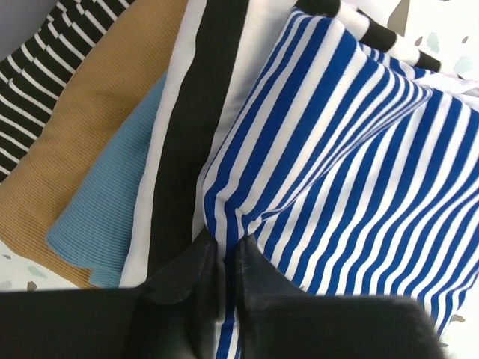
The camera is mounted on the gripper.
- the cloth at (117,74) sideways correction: Left: 58mm.
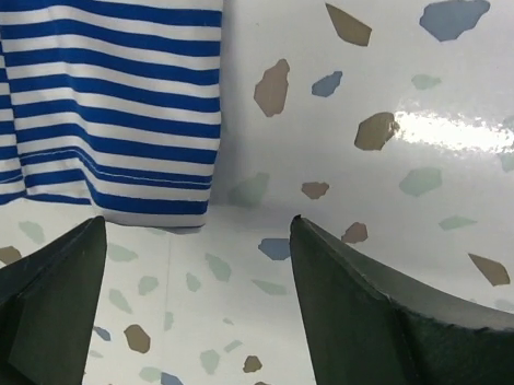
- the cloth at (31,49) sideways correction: Left: 63mm.
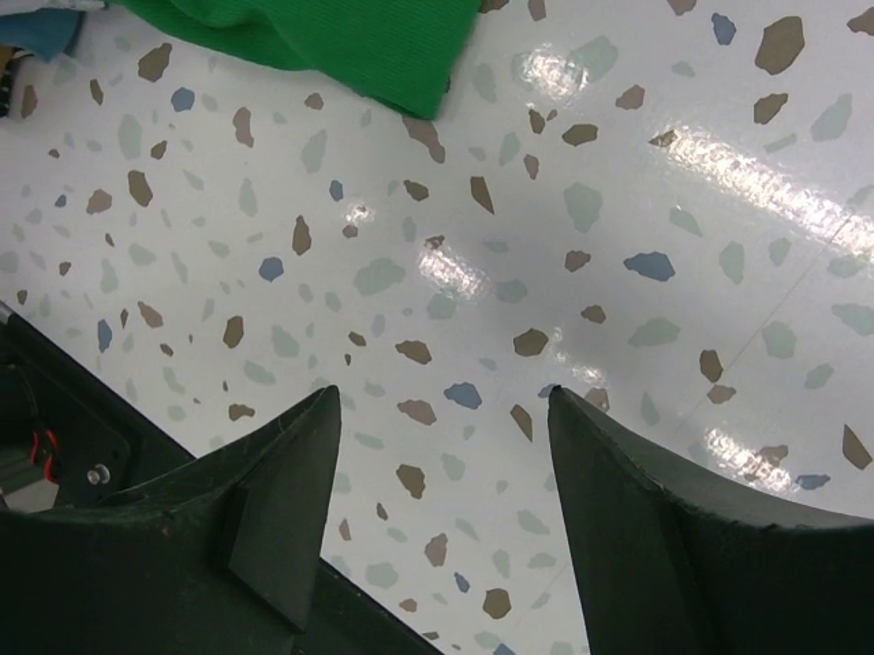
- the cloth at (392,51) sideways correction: Left: 21mm.
